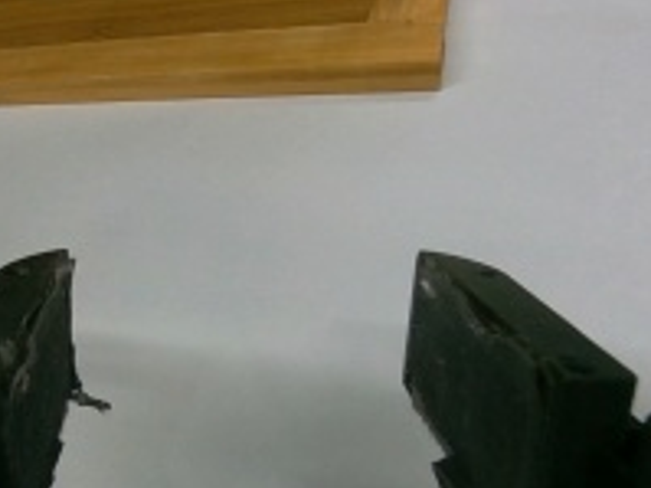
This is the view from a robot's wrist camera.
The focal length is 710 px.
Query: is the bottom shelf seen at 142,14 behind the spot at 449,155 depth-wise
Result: Yes.
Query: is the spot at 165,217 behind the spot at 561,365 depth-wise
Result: Yes.
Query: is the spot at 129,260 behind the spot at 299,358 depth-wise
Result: Yes.
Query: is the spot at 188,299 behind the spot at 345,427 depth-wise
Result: Yes.
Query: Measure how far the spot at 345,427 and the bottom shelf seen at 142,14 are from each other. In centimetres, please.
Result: Approximately 16.6 centimeters.
